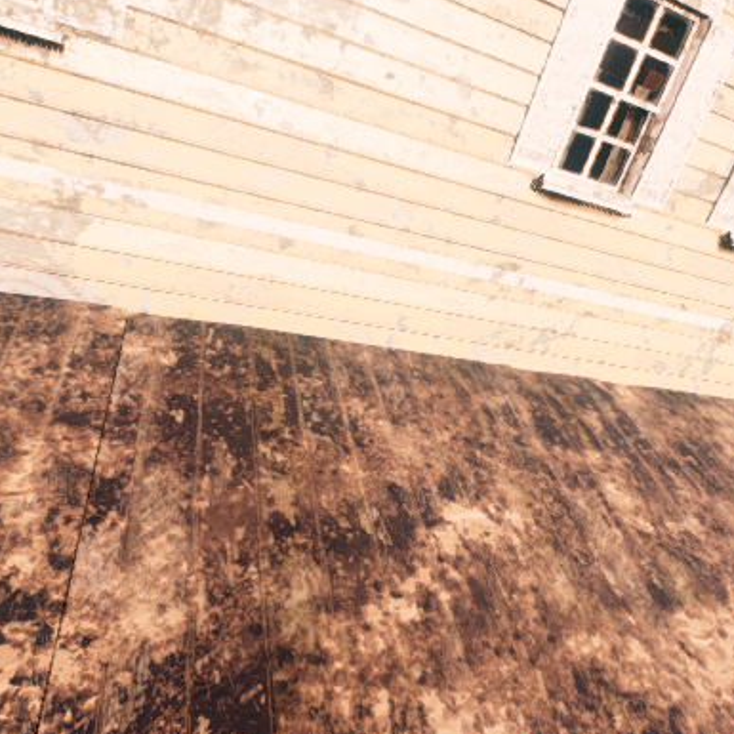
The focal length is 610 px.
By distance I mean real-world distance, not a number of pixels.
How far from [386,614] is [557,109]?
11.0ft

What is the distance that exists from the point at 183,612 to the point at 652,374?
469 cm

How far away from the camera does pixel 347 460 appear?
3673 mm

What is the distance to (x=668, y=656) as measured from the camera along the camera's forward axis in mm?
3249

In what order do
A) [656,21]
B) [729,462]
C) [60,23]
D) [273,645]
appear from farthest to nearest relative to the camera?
1. [729,462]
2. [656,21]
3. [60,23]
4. [273,645]

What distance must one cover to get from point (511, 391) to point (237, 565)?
2702 mm

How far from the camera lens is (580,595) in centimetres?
339

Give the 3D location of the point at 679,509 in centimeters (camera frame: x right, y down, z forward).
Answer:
(225, 101, 429)

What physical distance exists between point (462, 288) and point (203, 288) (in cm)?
190

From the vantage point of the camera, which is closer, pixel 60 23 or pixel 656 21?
pixel 60 23

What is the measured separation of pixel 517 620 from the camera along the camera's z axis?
10.3 ft

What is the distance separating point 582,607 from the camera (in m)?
3.33

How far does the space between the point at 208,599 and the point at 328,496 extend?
838mm

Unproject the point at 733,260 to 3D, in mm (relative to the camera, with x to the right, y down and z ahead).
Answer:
(3319, -968, 5152)

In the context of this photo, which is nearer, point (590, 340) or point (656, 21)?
point (656, 21)

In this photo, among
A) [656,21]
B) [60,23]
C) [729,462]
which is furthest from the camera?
[729,462]

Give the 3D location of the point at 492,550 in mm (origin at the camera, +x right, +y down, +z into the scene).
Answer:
(716, 1001, 3463)

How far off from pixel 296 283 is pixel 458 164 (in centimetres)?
142

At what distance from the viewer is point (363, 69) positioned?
3.67 m

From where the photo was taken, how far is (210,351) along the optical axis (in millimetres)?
4095

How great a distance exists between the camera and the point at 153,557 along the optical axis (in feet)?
9.38

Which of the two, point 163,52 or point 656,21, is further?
point 656,21

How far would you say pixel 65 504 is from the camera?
2.92 metres
